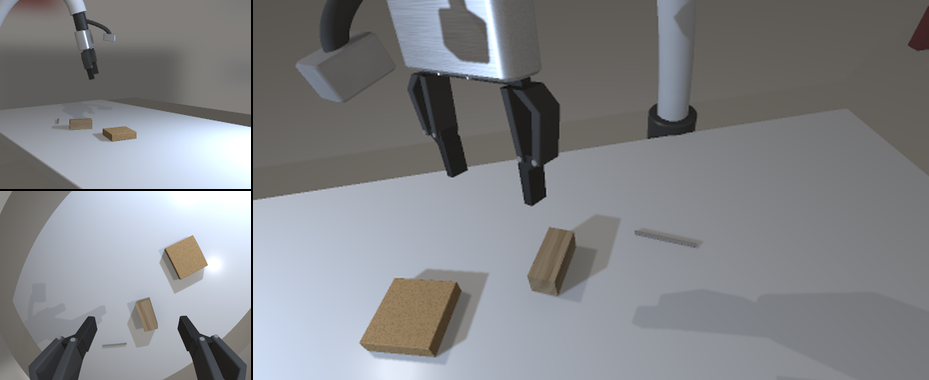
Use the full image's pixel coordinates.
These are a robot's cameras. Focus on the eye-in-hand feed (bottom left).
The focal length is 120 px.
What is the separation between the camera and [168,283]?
0.976ft

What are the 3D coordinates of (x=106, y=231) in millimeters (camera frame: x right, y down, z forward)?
(-57, -155, 323)

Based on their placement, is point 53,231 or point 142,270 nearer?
point 142,270

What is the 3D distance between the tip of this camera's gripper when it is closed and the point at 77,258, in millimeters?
306

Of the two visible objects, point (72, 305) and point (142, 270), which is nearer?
point (142, 270)

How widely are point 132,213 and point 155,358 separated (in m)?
0.440

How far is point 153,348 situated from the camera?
0.325m

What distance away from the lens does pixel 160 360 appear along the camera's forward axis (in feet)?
1.064

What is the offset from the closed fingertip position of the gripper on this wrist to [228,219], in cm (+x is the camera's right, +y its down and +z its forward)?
(28.9, -24.4, 10.2)

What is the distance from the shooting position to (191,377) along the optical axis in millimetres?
986

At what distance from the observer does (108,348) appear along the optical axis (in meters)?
0.363

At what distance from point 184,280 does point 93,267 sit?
0.832 feet

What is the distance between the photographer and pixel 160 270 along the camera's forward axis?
0.980 feet

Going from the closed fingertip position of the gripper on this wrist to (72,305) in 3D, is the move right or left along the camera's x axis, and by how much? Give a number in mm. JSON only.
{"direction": "left", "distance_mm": 191}

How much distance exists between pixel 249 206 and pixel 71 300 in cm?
71.4

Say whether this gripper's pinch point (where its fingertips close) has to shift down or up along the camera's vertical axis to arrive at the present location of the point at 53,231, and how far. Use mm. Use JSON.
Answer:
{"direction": "up", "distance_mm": 241}

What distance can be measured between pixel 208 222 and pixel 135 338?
0.400m

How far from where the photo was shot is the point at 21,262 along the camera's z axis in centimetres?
143.7

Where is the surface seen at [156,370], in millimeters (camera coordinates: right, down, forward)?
(97, 288, 332)

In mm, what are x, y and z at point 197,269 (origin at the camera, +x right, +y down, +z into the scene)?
(175, -39, 254)

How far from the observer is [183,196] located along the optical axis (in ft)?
0.841

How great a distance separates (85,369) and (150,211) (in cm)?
61.7

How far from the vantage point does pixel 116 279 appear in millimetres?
329

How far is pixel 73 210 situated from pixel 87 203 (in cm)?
5.7
